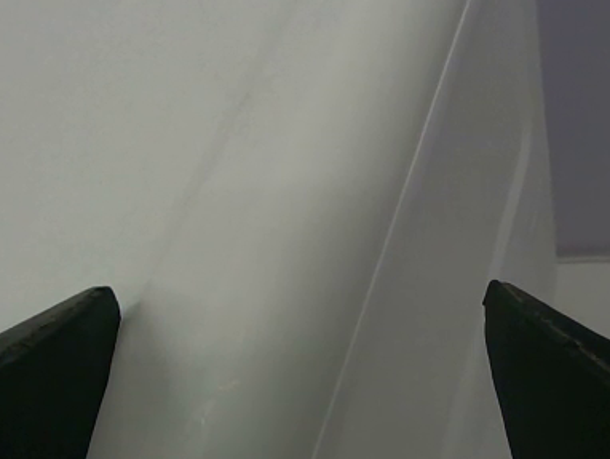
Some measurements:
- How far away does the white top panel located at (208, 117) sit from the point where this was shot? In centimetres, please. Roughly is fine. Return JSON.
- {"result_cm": 18}
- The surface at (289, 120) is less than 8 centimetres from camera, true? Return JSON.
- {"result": false}
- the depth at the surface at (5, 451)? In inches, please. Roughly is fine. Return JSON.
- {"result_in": 4}
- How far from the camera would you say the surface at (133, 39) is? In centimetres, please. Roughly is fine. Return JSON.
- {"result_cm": 22}
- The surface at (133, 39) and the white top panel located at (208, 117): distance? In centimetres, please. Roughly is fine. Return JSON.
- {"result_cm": 6}
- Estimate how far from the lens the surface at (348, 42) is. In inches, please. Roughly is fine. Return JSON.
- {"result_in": 7}
